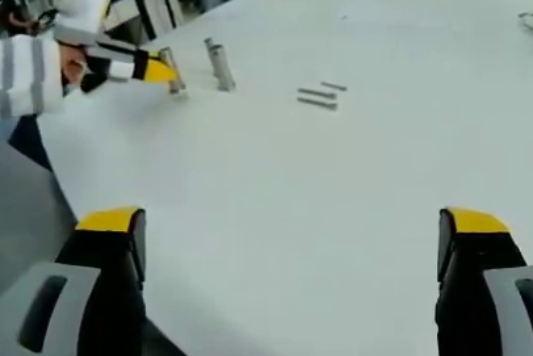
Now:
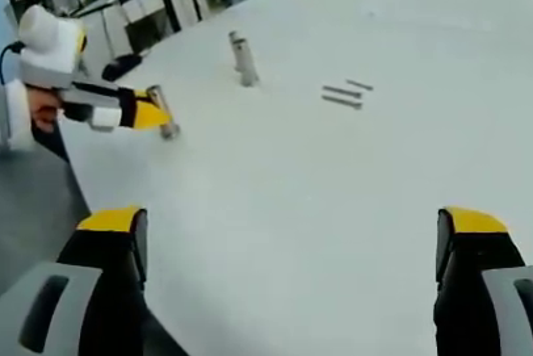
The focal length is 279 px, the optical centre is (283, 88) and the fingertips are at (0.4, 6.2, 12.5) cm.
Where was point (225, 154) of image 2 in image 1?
[206, 157]
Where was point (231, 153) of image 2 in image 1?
[213, 156]
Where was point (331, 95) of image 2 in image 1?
[306, 97]
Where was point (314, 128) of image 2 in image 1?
[292, 129]
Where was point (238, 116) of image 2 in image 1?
[217, 120]
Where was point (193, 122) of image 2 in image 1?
[174, 128]
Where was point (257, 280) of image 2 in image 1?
[247, 278]
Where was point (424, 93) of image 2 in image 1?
[398, 93]
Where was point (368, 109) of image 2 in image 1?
[343, 110]
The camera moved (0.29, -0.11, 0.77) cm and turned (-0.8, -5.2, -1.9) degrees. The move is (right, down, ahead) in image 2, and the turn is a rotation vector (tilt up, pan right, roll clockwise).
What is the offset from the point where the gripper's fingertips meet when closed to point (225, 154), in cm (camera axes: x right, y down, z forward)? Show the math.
In image 1: (206, 157)
Lens distortion: small
Without the rotation = (206, 157) rotated by (0.8, 5.2, 1.9) degrees = (231, 149)
Shift in x = 231 - 225 = 6 px, too small to triangulate
Depth by eye ≈ 27.6 cm
Right of the camera ≈ -6.0 cm
Down from the camera ≈ 6.7 cm
From the fingertips = (right, down, depth) - fingertips = (-6.0, 6.7, 27.6) - (0.4, 6.2, 12.5) = (-6.4, 0.5, 15.1) cm
Is that point where the fingertips would close? no
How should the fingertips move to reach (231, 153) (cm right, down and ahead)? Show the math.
In image 1: (213, 156)
Lens distortion: small
Without the rotation = (213, 156) rotated by (0.8, 5.2, 1.9) degrees = (237, 149)
Shift in x = 237 - 231 = 6 px, too small to triangulate
Depth by eye ≈ 27.7 cm
Right of the camera ≈ -5.4 cm
Down from the camera ≈ 6.6 cm
From the fingertips = (right, down, depth) - fingertips = (-5.4, 6.6, 27.7) - (0.4, 6.2, 12.5) = (-5.8, 0.4, 15.2) cm
Is that point where the fingertips would close? no
